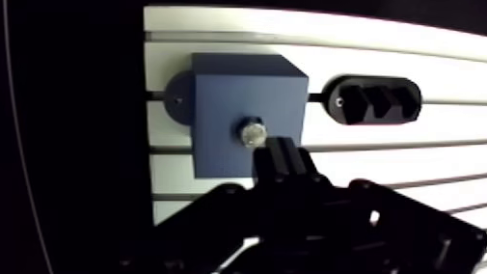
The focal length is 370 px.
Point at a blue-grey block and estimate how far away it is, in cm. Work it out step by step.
Location: (249, 85)
Opposite edges: (194, 115), (303, 115)
Span in pixels = 303 - 194 = 109 px
Real span ≈ 7.3 cm
Distance = focal length × real span / span in pixels = 370 × 7.3 / 109 = 24.8 cm
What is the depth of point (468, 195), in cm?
38.8
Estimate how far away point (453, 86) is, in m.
0.328
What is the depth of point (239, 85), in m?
0.235
